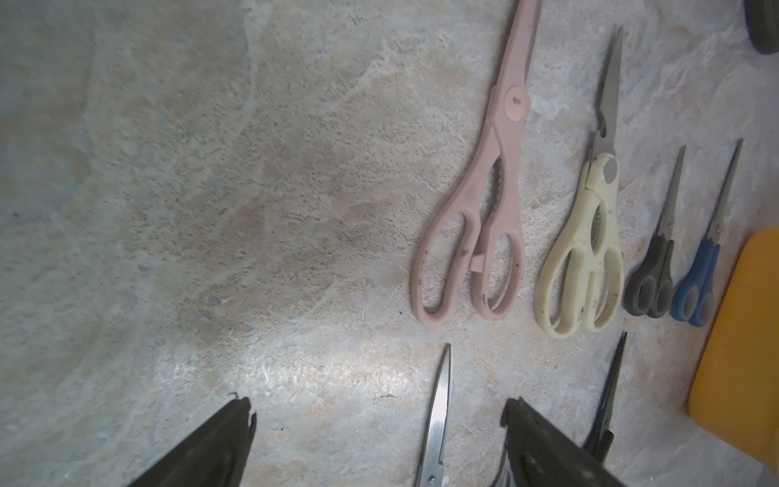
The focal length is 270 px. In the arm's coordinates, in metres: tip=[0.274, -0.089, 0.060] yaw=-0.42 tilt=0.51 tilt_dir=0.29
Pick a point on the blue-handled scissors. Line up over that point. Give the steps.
Blue-handled scissors: pixel (693, 296)
Where the gripper would land: (342, 346)
Gap right in the image ≈ 0.335 m
Gap up in the image ≈ -0.008 m, after correcting for the viewing angle (in raw pixels, the point is above the landing spot)
Image right, in the arm's axes = (cos(yaw), sin(yaw)) = (cos(-0.42), sin(-0.42)) = (0.913, -0.408)
Image up, in the arm's axes = (-sin(yaw), cos(yaw)) = (0.408, 0.913)
Move = gap right × image right + gap up × image up = 0.335 × (0.913, -0.408) + (-0.008) × (0.408, 0.913) = (0.303, -0.144) m
New position = tip + move = (0.274, -0.089) + (0.303, -0.144) = (0.577, -0.233) m
Length of the move = √(0.303² + (-0.144)²) = 0.335 m
Lined up before moving (within 0.02 m)? 0.335 ≥ 0.02, so no
